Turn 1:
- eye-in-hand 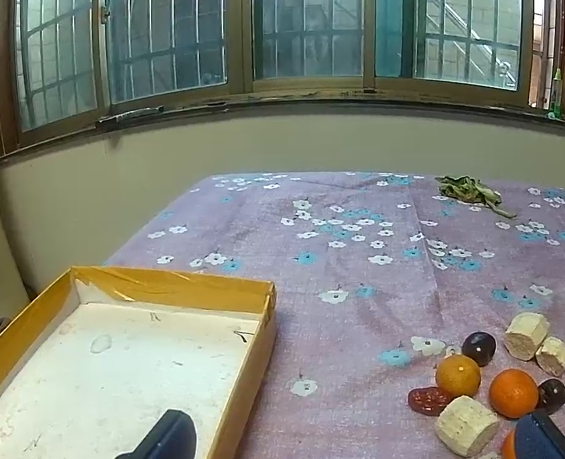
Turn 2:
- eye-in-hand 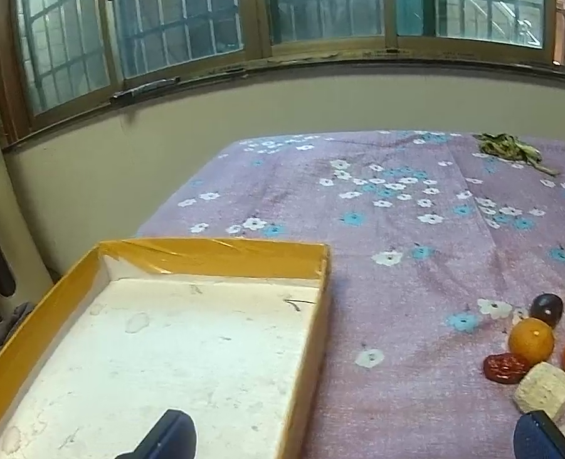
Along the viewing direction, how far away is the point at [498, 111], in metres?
1.160

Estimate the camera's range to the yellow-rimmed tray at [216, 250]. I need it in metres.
0.324

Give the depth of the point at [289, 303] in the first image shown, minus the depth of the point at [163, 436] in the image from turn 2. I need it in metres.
0.271

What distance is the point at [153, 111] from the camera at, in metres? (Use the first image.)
1.415

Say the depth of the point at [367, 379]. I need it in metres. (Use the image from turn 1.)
0.257

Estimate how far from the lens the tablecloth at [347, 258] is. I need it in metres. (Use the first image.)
0.430

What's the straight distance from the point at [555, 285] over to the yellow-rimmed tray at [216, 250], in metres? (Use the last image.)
0.288

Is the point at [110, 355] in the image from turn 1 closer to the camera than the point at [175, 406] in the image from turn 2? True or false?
False

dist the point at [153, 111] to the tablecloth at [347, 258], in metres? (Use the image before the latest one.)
1.253

